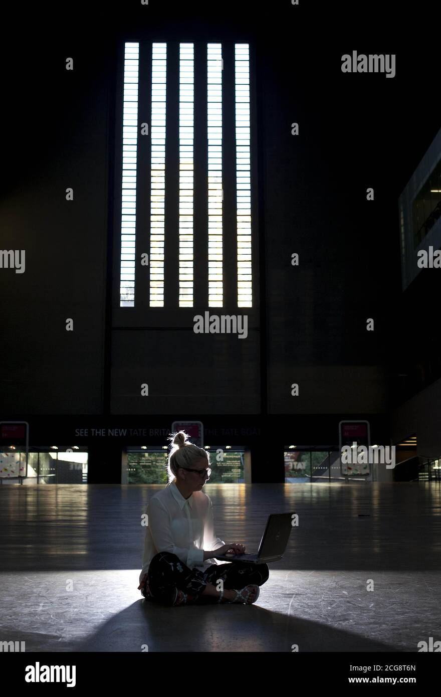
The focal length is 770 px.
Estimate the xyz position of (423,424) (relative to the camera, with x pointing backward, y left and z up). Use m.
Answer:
(-32.16, -8.53, -3.21)

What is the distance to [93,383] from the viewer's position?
35.9m

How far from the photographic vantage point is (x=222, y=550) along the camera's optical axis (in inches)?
196

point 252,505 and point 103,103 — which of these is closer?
point 252,505

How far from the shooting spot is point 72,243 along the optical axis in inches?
1436

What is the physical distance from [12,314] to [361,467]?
17574 mm

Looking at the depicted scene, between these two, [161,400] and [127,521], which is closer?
[127,521]

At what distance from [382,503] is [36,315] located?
78.3 feet

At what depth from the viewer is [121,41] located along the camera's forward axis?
3812cm

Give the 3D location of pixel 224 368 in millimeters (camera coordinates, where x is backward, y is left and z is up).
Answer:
(-36281, -202, -961)

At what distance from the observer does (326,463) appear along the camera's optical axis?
37.5 meters

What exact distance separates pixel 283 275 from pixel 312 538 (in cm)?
2855

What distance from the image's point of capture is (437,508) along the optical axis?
1450 centimetres

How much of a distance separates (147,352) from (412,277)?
41.5 ft

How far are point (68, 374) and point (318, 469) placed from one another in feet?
42.3

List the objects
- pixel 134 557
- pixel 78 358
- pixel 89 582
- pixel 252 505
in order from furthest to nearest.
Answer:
pixel 78 358 > pixel 252 505 > pixel 134 557 > pixel 89 582

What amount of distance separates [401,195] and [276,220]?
19.7 ft

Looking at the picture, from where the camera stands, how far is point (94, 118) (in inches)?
1473

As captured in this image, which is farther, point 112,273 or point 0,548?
point 112,273

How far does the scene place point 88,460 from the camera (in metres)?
36.1

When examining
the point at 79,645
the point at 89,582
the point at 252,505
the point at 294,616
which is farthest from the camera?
the point at 252,505

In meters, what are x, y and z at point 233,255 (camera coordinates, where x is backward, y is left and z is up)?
(-36.81, -0.64, 4.47)

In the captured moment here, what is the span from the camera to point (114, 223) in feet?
120
